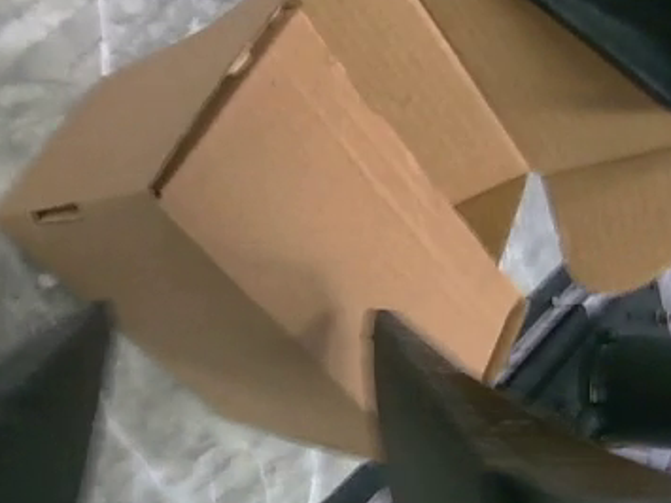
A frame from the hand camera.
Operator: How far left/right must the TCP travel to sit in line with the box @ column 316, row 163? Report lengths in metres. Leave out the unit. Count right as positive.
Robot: 0.017
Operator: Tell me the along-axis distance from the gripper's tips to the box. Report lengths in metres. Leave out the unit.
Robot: 0.039
